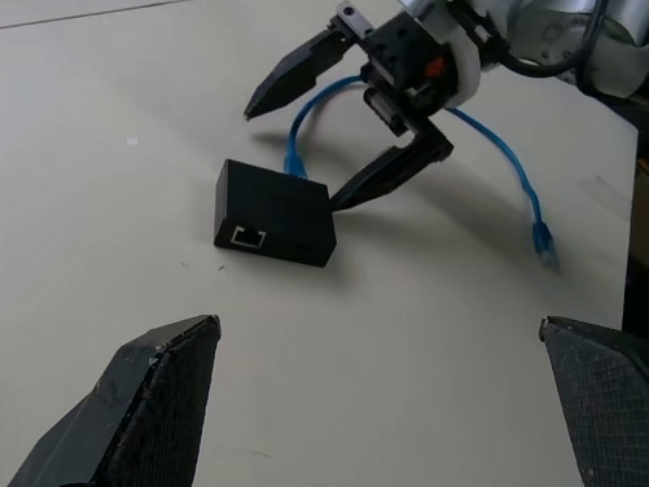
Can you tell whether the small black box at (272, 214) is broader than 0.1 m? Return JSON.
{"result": false}
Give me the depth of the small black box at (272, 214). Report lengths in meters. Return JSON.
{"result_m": 0.247}
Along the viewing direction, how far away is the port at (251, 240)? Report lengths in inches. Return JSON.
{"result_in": 9.5}
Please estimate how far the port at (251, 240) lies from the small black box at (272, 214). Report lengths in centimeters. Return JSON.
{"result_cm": 1.7}
